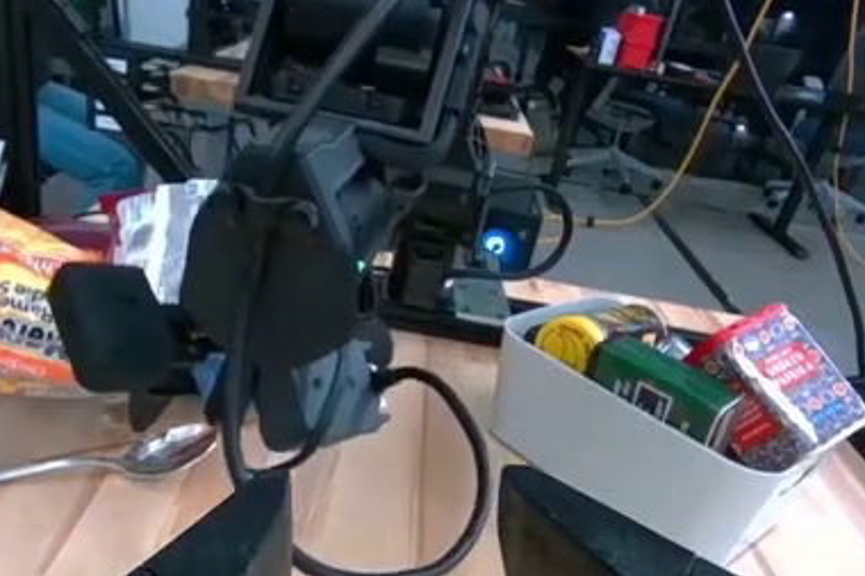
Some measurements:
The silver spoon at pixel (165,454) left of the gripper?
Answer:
Yep
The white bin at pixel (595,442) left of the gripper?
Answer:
Nope
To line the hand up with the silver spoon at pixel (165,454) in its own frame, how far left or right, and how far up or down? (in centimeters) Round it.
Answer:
12 to the left and 14 down
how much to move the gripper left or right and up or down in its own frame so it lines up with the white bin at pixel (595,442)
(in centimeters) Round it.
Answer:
14 to the right and 14 down
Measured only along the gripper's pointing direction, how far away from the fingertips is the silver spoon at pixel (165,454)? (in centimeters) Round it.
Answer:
31
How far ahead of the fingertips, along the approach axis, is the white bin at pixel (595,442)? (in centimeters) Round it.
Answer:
32
